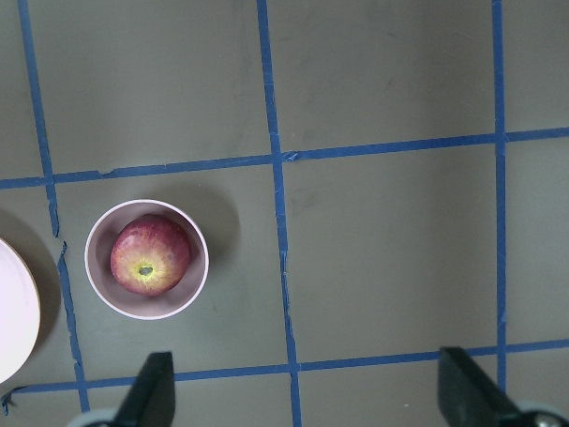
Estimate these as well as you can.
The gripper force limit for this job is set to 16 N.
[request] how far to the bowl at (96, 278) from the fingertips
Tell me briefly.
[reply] 12.8 in.
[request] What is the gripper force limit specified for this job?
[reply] 16 N
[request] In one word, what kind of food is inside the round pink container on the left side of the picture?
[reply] Fruit
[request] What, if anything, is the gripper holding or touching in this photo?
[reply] Nothing visible
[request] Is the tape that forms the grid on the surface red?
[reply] No, the tape is blue.
